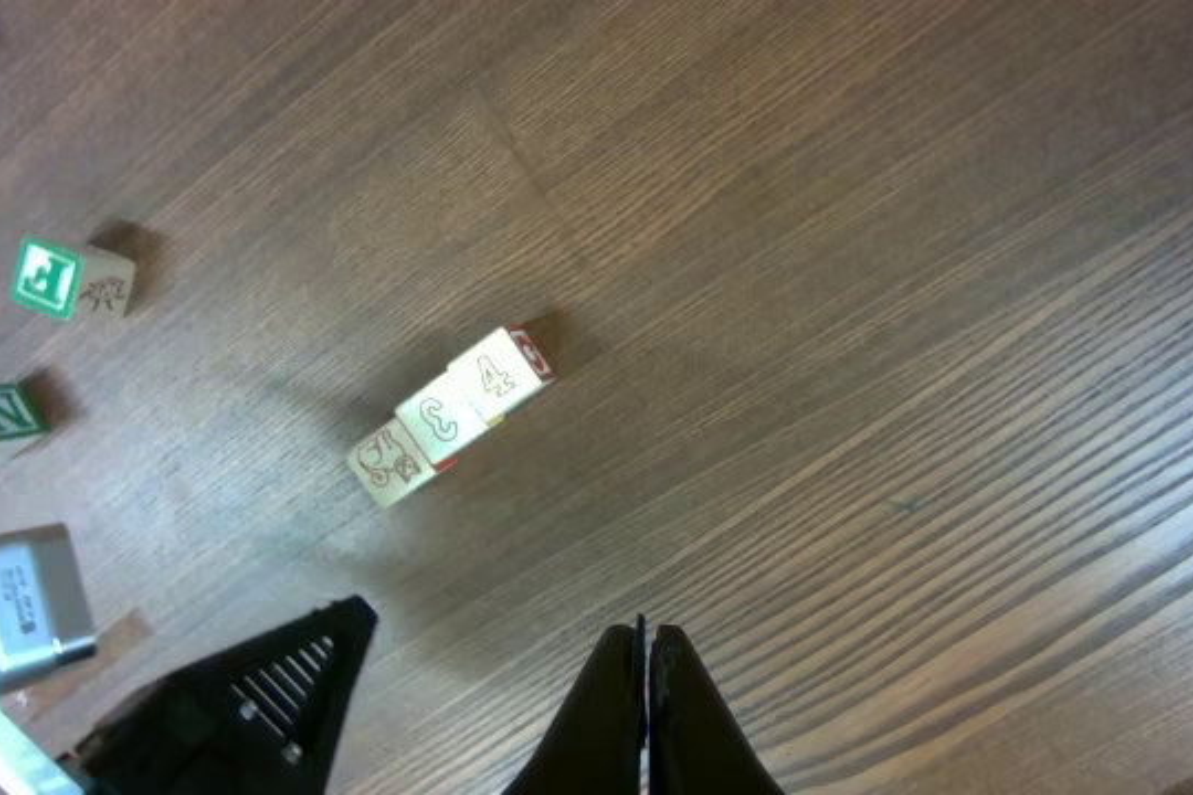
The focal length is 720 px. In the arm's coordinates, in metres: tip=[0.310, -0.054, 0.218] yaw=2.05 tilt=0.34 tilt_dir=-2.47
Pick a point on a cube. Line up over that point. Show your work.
Cube: pixel (74, 279)
Where the gripper would land: (680, 424)
Gap right in the picture ≈ -0.264 m
Gap up in the picture ≈ 0.063 m
Picture right, in the arm's axes = (cos(yaw), sin(yaw)) = (cos(2.05), sin(2.05)) = (-0.461, 0.887)
Picture up, in the arm's axes = (-sin(yaw), cos(yaw)) = (-0.887, -0.461)
Move = gap right · picture right + gap up · picture up = -0.264 · (-0.461, 0.887) + 0.063 · (-0.887, -0.461) = (0.066, -0.263) m
Target = tip + move = (0.310, -0.054) + (0.066, -0.263) = (0.376, -0.317) m
Distance to move = √(0.066² + (-0.263)²) = 0.271 m
Lined up before moving (within 0.02 m)? 0.271 ≥ 0.02, so no
